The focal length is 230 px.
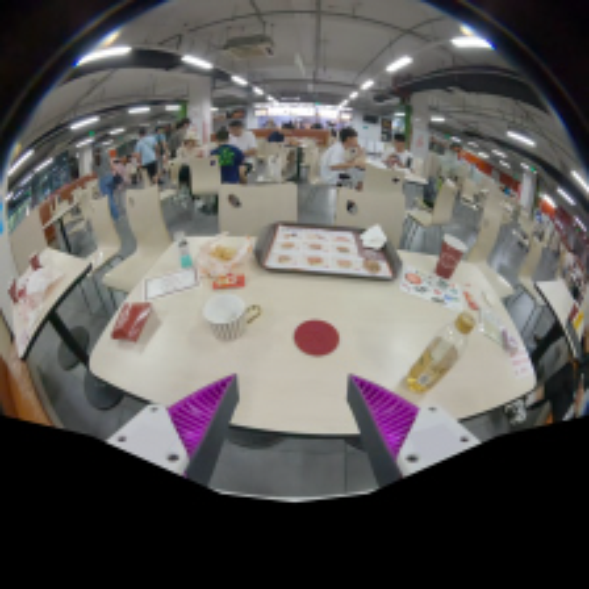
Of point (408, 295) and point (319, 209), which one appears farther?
point (319, 209)

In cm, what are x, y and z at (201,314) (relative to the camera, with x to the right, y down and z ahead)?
(-21.1, 4.7, 48.1)

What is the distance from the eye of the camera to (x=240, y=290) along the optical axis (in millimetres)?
546

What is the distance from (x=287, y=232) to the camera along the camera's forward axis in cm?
77.4

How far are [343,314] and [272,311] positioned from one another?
0.513ft

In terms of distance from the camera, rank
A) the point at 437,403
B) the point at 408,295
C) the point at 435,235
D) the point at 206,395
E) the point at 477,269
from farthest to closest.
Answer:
the point at 435,235
the point at 477,269
the point at 408,295
the point at 437,403
the point at 206,395

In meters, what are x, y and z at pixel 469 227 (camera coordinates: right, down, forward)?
(3.248, -1.232, 3.233)

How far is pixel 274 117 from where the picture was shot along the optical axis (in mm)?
5447

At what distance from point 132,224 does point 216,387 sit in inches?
60.53

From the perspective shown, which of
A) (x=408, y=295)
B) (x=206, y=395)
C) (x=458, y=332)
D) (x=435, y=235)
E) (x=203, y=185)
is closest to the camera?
(x=206, y=395)

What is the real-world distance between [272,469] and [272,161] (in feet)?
9.498

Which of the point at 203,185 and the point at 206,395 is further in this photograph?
the point at 203,185

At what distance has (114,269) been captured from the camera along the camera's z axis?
3.631 ft

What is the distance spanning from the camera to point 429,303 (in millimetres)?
533

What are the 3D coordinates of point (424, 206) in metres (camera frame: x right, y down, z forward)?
(1.476, -0.996, 2.198)

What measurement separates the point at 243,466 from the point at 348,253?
975mm

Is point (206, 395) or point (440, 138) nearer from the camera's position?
point (206, 395)

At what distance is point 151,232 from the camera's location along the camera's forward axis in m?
1.164

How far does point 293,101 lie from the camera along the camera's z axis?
5126 millimetres

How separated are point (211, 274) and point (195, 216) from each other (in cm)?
275.0

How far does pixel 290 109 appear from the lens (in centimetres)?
529.0

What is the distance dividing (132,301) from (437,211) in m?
2.203

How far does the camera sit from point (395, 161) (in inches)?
93.52
